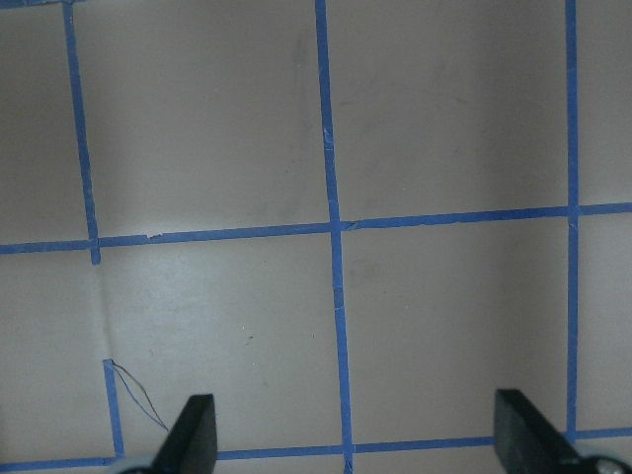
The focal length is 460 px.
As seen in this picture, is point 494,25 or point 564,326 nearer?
point 494,25

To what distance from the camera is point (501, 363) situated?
48.0 centimetres

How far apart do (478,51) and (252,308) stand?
13.31 inches

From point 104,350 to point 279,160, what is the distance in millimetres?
272

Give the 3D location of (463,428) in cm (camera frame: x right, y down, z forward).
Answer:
(15.5, 20.3, 48.9)

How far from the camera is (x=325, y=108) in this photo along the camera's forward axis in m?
0.449

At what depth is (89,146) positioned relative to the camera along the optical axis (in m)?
0.457

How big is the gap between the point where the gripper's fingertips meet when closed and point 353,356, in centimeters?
32.8

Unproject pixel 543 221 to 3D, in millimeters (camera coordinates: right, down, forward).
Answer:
(226, -15, 461)

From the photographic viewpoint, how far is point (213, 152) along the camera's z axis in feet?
1.495

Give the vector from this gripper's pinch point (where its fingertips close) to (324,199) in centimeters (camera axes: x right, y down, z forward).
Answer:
(-0.5, -9.5, 30.0)

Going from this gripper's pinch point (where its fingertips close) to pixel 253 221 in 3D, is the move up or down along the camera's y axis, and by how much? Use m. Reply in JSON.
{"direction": "up", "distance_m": 0.073}

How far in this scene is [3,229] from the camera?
1.537 feet

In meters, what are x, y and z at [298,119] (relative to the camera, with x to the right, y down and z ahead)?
(-0.019, -0.115, 0.451)

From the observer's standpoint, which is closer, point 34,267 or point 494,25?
point 494,25

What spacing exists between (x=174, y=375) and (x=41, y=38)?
362 mm

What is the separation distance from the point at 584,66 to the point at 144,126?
43.2cm

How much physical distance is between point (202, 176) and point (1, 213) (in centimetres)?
21.1

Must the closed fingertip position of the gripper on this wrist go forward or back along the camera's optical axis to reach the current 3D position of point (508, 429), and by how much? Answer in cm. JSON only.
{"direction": "back", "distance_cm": 2.5}

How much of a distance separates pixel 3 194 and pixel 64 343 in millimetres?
165

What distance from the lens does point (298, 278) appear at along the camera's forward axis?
0.471 m

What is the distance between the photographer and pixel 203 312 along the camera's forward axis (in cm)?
47.7

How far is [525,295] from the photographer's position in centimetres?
47.0

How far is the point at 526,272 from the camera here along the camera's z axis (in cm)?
46.7
